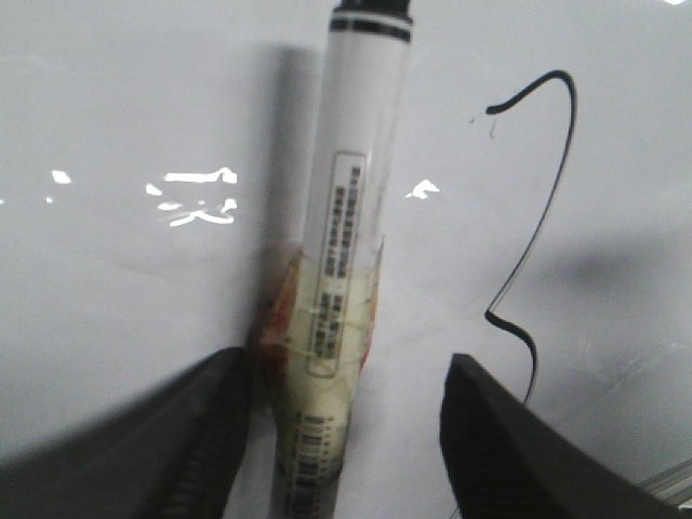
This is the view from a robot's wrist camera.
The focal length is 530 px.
Q1. Please find the distance between the marker seen at <346, 216> and the gripper's fingertips.
A1. 4.2 cm

